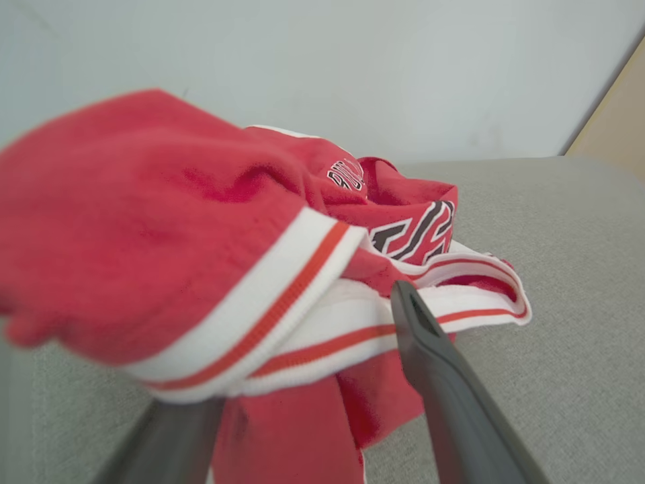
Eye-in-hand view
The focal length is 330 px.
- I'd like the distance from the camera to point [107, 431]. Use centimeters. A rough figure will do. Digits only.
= 15
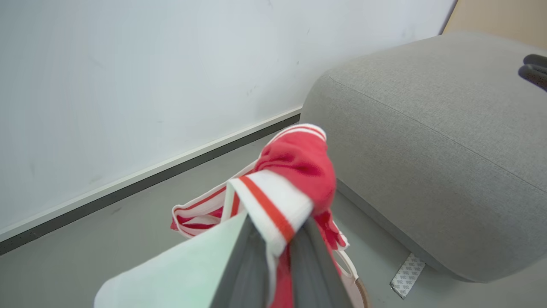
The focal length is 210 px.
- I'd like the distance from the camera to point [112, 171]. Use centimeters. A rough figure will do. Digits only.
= 53
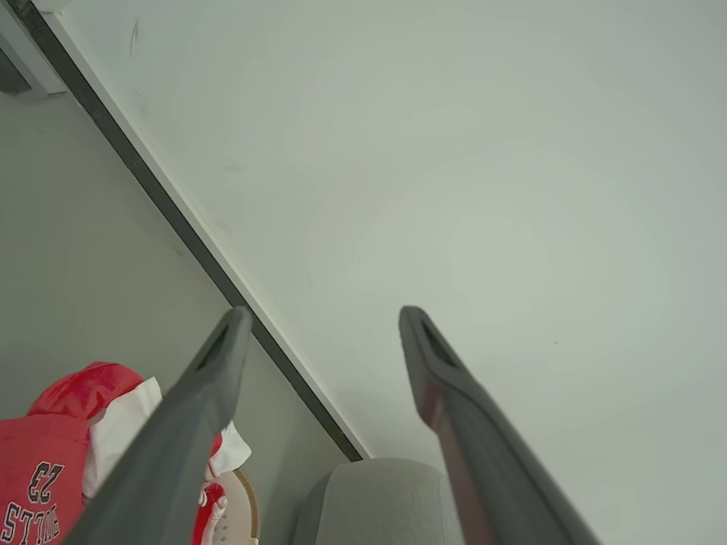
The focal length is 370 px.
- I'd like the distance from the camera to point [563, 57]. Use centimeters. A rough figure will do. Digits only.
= 57
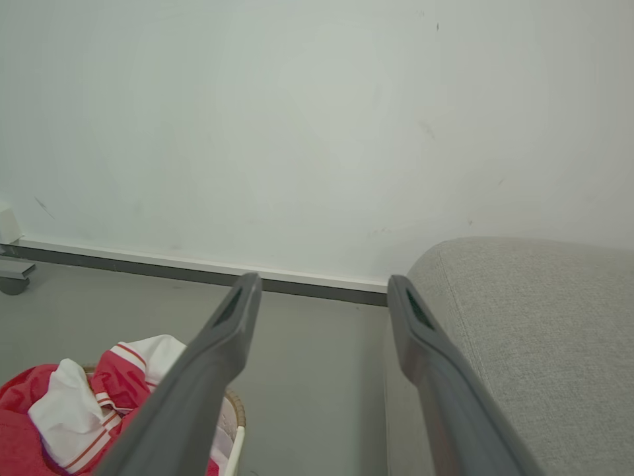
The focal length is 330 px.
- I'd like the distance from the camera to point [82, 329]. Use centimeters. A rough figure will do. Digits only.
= 69
